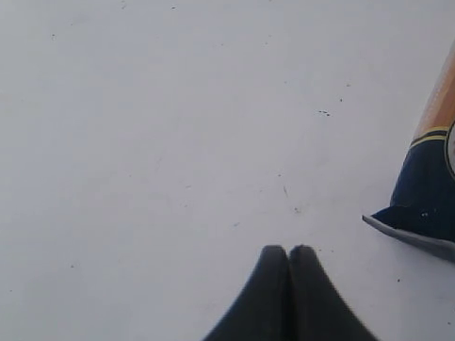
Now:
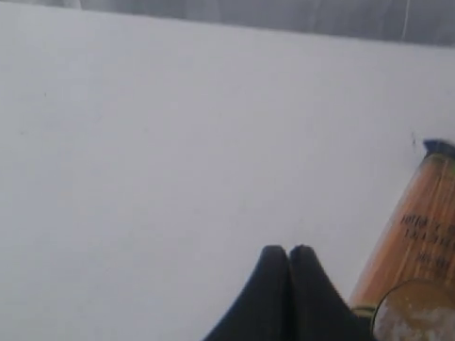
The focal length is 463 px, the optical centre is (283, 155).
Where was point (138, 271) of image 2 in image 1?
[196, 141]
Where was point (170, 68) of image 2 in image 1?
out of view
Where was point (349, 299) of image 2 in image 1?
[417, 130]
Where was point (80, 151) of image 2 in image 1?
[115, 41]
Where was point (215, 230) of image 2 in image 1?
[264, 91]
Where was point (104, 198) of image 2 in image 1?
[148, 81]
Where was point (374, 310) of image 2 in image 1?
[446, 133]
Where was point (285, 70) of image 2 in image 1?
out of view
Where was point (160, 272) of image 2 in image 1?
[217, 139]
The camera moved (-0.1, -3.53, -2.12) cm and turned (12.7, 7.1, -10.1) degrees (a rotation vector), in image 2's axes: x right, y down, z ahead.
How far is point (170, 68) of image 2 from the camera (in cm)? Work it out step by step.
In image 1: out of view, so can't triangulate
Depth ≈ 60.7 cm
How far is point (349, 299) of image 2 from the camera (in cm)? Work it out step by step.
In image 1: (417, 130)
Lens distortion: small
With the camera's turn undone = (417, 130) rotated by (-12.7, -7.1, 10.1) degrees = (352, 251)
Shift in y = 251 − 299 = -48 px
Pixels from centre = 251 − 155 = 96 px
Depth = (focal length × move down − pixels from centre × move ahead) / shift = (463 × (-3.53) − 96 × (-2.12)) / (-48) = (-1634.39 − (-203.52)) / (-48) = -1430.87 / (-48) = 29.8 cm
